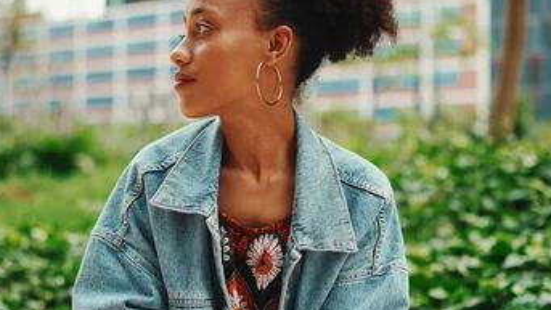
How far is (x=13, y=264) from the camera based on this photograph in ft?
14.9

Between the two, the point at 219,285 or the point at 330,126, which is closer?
the point at 219,285

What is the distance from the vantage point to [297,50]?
1.87 meters

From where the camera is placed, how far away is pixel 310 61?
1926mm

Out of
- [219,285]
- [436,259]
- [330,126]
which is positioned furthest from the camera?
[330,126]

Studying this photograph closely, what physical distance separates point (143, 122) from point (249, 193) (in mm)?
11345

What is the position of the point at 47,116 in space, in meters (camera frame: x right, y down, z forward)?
(-3.93, -0.66, 14.66)

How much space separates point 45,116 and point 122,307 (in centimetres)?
1349

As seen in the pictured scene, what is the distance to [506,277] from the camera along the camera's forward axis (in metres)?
3.65

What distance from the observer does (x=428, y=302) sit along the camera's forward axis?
3607mm

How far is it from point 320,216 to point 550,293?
1.84 metres

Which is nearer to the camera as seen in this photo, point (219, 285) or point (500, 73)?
point (219, 285)

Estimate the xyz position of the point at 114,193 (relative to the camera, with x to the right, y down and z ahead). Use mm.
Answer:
(-345, 83, 1833)

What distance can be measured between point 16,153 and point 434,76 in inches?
2302

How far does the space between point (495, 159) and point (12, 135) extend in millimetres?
9913

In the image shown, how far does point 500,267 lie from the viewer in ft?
12.5

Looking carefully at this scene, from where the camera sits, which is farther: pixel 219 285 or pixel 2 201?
pixel 2 201

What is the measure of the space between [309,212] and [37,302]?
2.72 meters

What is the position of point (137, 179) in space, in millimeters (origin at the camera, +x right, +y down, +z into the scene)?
(-291, 51, 1796)

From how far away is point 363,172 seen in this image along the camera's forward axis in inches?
73.8

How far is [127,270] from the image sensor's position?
1730mm

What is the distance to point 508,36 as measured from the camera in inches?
308

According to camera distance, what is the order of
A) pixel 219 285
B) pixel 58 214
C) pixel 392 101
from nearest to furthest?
pixel 219 285, pixel 58 214, pixel 392 101
